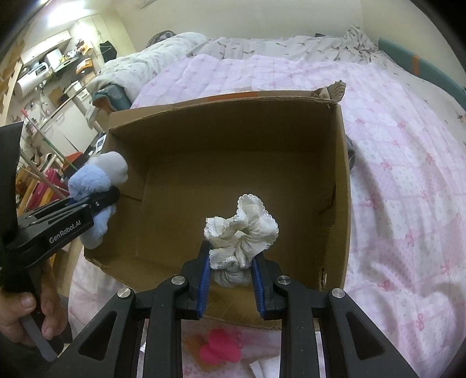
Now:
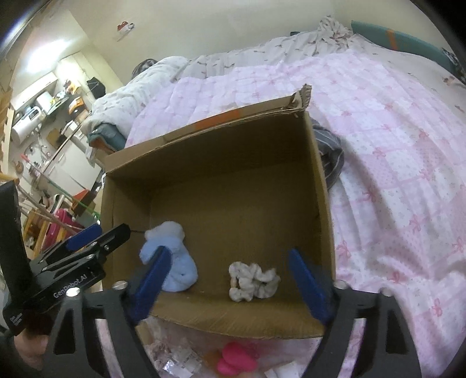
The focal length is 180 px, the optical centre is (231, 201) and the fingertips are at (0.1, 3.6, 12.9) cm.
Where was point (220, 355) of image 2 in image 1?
[203, 341]
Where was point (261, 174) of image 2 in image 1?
[272, 159]
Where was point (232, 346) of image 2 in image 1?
[218, 332]
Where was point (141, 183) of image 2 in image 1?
[142, 147]
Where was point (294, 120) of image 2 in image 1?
[324, 110]
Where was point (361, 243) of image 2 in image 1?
[357, 246]
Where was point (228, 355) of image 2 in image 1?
[214, 342]
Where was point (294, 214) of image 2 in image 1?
[300, 204]
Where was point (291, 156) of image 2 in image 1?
[307, 147]
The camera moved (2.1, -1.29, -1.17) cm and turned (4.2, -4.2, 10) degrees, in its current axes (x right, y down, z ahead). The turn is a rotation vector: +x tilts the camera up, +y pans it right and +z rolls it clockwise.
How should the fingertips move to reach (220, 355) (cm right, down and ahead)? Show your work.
In image 1: (203, 341)
Lens distortion: too large to triangulate
Estimated depth ~ 16.6 cm
Right of the camera ~ -1.4 cm
Down from the camera ~ 19.7 cm
From the fingertips = (right, down, depth) - fingertips = (-1.4, 19.7, 16.6) - (0.1, 3.6, 12.9) = (-1.5, 16.1, 3.7) cm
Between the fingers? no
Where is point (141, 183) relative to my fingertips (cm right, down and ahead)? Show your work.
In image 1: (142, 147)
Lens distortion: too large to triangulate
Estimated depth ~ 27.6 cm
Right of the camera ~ -15.2 cm
Down from the camera ~ -3.0 cm
From the fingertips = (right, down, depth) - fingertips = (-15.2, -3.0, 27.6) - (0.1, 3.6, 12.9) = (-15.3, -6.6, 14.7) cm
Between the fingers? no
